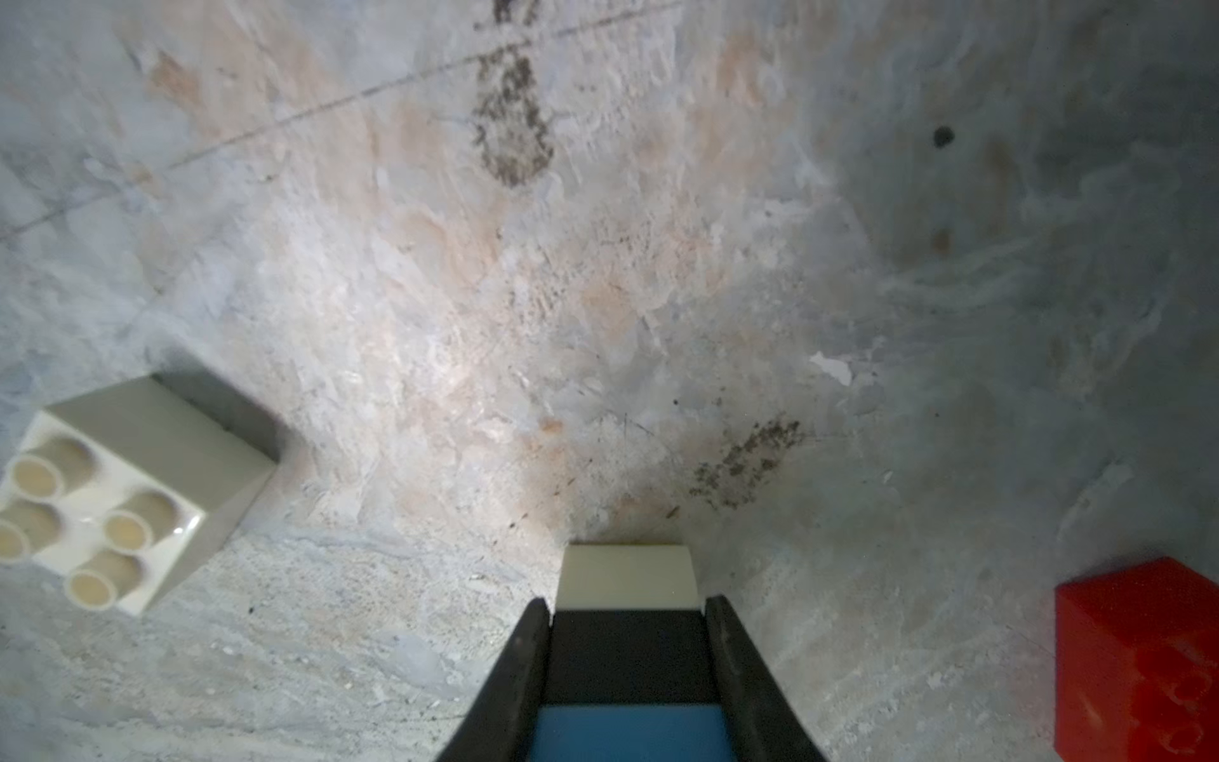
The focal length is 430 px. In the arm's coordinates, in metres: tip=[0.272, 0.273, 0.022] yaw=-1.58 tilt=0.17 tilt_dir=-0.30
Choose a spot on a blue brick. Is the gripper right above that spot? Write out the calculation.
Blue brick: at (630, 731)
Spot straight below the gripper: (620, 561)
Error right in the picture ≈ 0.000 m
Error up in the picture ≈ 0.007 m (measured parallel to the ground, though from here the point appears below the landing spot)
Picture right, in the arm's axes = (cos(yaw), sin(yaw)) = (cos(-1.58), sin(-1.58)) = (-0.009, -1.000)
Picture up, in the arm's axes = (-sin(yaw), cos(yaw)) = (1.000, -0.009)
Move = error right * picture right + error up * picture up = 0.000 * (-0.009, -1.000) + 0.007 * (1.000, -0.009) = (0.007, 0.000) m
Goal = tip + move = (0.272, 0.273) + (0.007, 0.000) = (0.279, 0.273) m
Distance to move = sqrt(0.007^2 + 0.000^2) = 0.007 m
Lined up (within 0.02 m)? 0.007 < 0.02, so yes
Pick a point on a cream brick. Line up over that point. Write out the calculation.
Cream brick: at (626, 573)
Spot straight below the gripper: (620, 561)
Error right in the picture ≈ 0.001 m
Error up in the picture ≈ 0.006 m (measured parallel to the ground, though from here the point appears below the landing spot)
Picture right, in the arm's axes = (cos(yaw), sin(yaw)) = (cos(-1.58), sin(-1.58)) = (-0.009, -1.000)
Picture up, in the arm's axes = (-sin(yaw), cos(yaw)) = (1.000, -0.009)
Move = error right * picture right + error up * picture up = 0.001 * (-0.009, -1.000) + 0.006 * (1.000, -0.009) = (0.006, -0.001) m
Goal = tip + move = (0.272, 0.273) + (0.006, -0.001) = (0.278, 0.272) m
Distance to move = sqrt(0.006^2 + (-0.001)^2) = 0.006 m
Lined up before the move (within 0.02 m)? 0.006 < 0.02, so yes
